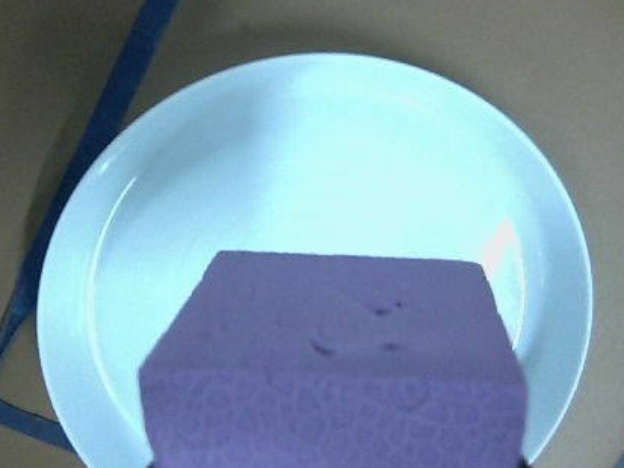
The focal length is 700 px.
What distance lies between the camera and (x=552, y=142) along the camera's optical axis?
24.5 centimetres

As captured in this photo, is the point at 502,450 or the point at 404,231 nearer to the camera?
the point at 502,450

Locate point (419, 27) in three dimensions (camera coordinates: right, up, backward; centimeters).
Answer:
(3.6, 6.8, -23.0)

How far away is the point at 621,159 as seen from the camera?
0.25 m

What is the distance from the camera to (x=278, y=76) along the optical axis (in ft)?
0.72

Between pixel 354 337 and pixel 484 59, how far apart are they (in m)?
0.14

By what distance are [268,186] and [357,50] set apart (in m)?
0.05

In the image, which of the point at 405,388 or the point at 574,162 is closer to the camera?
the point at 405,388

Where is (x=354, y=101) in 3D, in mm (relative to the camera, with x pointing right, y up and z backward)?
(14, 43, -227)

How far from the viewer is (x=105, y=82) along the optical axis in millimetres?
225

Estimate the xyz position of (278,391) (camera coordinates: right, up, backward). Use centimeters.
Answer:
(-0.5, -2.5, -11.3)

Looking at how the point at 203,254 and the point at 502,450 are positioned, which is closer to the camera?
the point at 502,450

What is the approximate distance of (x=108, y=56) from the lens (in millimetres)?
223

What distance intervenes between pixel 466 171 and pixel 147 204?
0.353ft

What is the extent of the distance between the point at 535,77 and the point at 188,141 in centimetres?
11.9

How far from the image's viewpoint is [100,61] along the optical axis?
22.3cm

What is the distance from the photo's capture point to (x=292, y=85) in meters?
0.22

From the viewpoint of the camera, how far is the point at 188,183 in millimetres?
231

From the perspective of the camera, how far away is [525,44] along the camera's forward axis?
234mm

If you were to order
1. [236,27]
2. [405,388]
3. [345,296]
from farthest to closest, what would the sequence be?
1. [236,27]
2. [345,296]
3. [405,388]

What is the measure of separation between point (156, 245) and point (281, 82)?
0.229 feet

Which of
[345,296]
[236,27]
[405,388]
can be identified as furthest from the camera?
[236,27]
